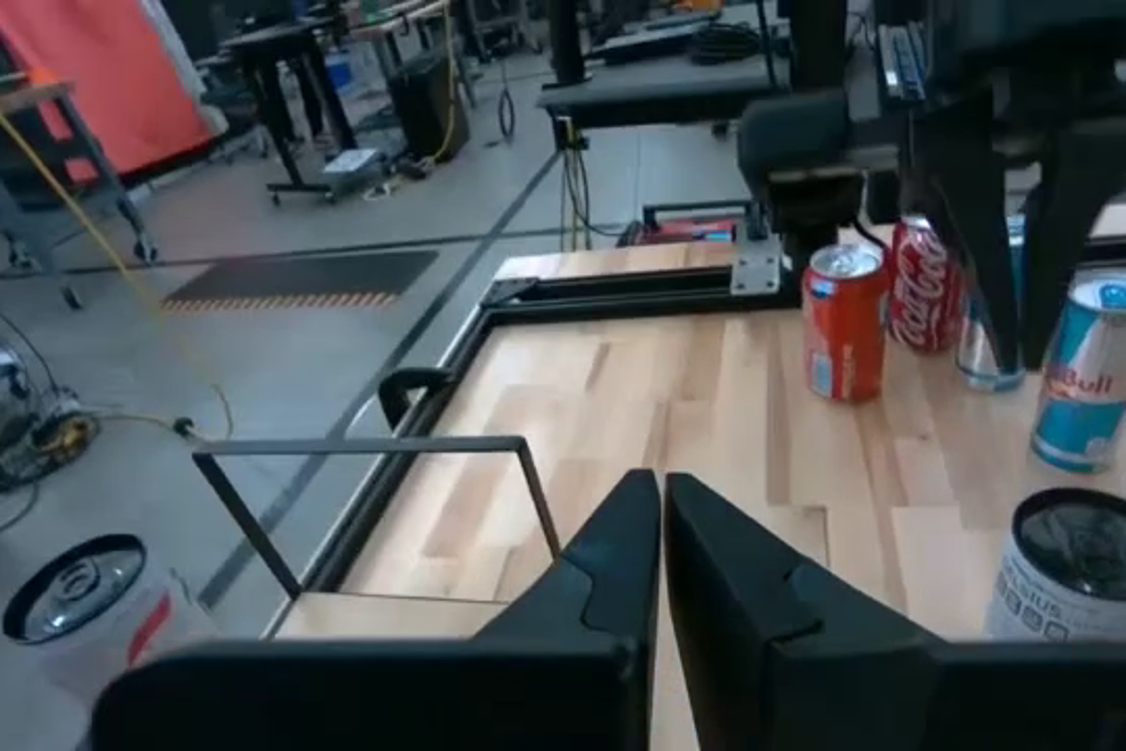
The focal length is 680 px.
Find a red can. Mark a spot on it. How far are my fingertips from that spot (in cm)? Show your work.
Where the fingertips would meet: pixel (660, 500), depth ≈ 11.0 cm
Red can: pixel (845, 284), depth ≈ 51.2 cm
Forward = object depth − fingertip depth = 51.2 − 11.0 = 40.2 cm
Right of the fingertips ≈ 17.7 cm
Down from the fingertips ≈ -9.3 cm
Total distance = √(forward² + right² + down²) = √(40.2² + 17.7² + (-9.3)²) = 44.9 cm
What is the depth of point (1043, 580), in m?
0.25
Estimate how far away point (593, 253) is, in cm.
89.5
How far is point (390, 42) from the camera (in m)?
4.66
